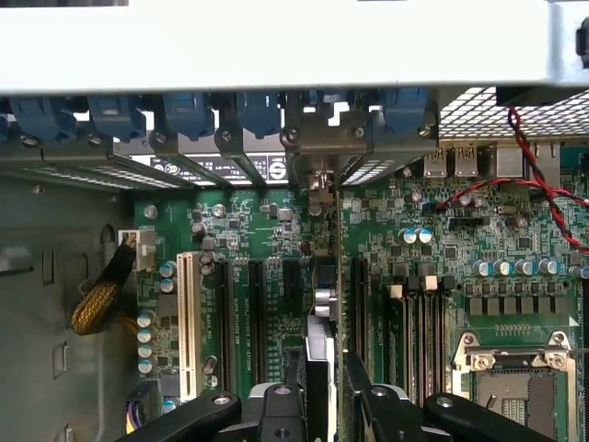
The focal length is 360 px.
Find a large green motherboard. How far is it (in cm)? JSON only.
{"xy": [479, 329], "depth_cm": 22.2}
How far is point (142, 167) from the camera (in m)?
0.14
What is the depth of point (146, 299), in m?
0.22
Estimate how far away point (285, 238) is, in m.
0.22
